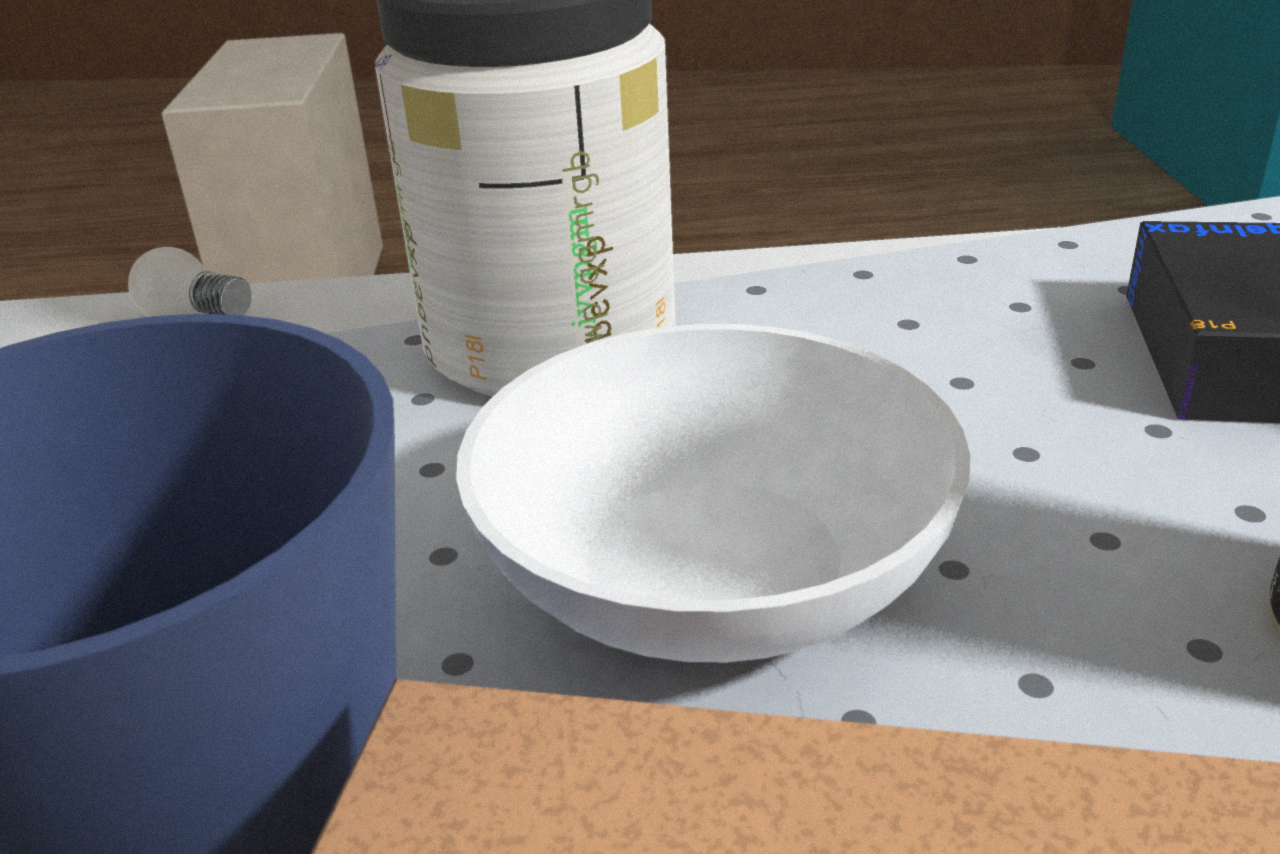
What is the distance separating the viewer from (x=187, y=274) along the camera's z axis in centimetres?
38.4

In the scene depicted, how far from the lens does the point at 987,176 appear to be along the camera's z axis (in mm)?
2321

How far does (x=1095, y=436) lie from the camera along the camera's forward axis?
0.314m

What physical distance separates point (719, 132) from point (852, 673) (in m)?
2.476

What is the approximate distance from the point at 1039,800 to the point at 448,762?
2.90 inches

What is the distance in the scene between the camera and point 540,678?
0.816 feet

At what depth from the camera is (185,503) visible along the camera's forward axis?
0.217 m

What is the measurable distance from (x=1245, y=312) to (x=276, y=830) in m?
0.269

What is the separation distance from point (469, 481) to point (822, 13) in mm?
2893

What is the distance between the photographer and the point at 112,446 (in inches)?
8.26

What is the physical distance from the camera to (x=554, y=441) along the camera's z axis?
290 mm

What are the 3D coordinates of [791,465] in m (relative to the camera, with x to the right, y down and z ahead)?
(0.038, 0.010, 0.295)

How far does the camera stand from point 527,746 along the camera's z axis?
0.155 meters

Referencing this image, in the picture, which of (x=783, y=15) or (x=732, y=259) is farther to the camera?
(x=783, y=15)

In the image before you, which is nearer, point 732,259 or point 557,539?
point 557,539

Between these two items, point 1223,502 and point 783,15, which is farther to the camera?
point 783,15

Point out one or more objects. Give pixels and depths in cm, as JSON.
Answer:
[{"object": "bowl", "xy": [713, 488], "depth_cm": 29.6}]

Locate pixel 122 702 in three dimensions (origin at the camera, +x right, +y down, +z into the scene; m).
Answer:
(-0.061, 0.033, 0.140)
